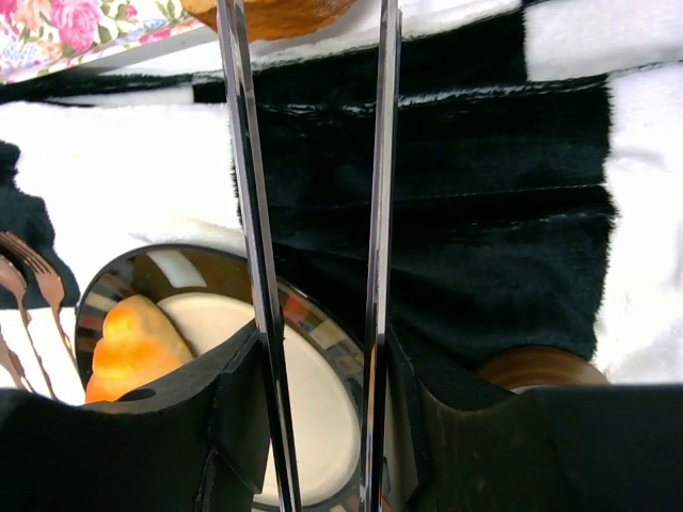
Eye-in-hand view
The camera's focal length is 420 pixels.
the cup at (x=539, y=368) or the spot at (x=148, y=193) nearer to camera
Answer:
the cup at (x=539, y=368)
Let me know the depth of the golden-orange croissant at (x=133, y=341). [mm]
Answer:
~227 millimetres
Which object has the greater depth, the spot at (x=300, y=290) or the spot at (x=417, y=485)?
Answer:
the spot at (x=300, y=290)
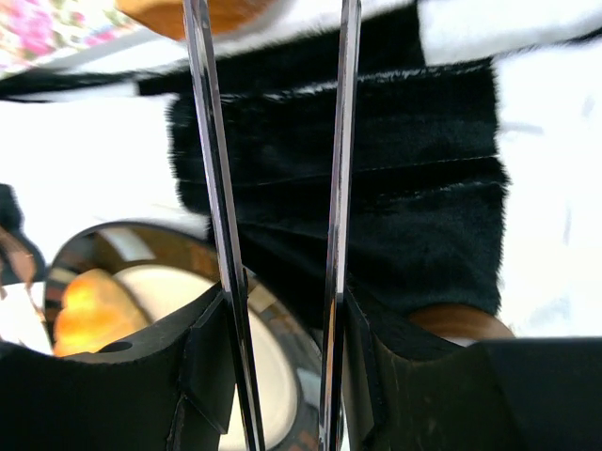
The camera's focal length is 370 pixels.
the spot at (x=105, y=209) or the tan bun at (x=162, y=13) nearer to camera
Answer:
the tan bun at (x=162, y=13)
Let me know the depth of the spot at (x=421, y=109). [mm]
Answer:
~153 millimetres
Which object has the greater depth, the spot at (x=218, y=375) or the golden-orange croissant at (x=89, y=305)?
Answer:
the golden-orange croissant at (x=89, y=305)
